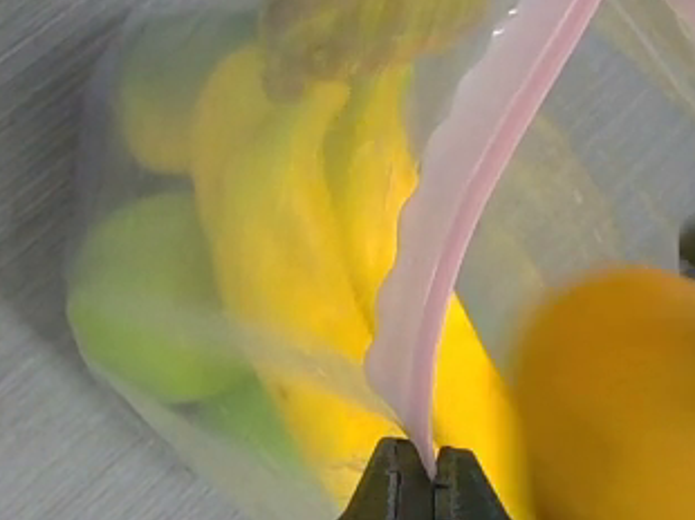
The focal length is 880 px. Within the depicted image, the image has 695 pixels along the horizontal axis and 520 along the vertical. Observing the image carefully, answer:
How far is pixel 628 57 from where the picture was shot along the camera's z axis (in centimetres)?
53.8

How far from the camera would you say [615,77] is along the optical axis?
0.534 m

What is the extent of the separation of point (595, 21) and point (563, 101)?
0.173ft

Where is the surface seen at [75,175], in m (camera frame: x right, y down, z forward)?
(-0.120, -0.036, 0.411)

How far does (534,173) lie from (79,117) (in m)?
0.249

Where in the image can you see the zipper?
[503, 95]

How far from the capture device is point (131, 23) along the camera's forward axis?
16.45 inches

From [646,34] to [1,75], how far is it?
364 mm

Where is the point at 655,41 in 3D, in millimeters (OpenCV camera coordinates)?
(193, -137, 545)

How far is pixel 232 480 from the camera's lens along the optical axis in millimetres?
426

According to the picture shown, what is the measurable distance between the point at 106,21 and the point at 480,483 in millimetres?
347

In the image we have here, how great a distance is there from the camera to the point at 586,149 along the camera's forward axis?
1.737 feet

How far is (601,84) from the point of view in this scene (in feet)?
1.741

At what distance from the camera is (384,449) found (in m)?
0.138

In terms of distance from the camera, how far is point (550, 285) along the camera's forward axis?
0.524 metres
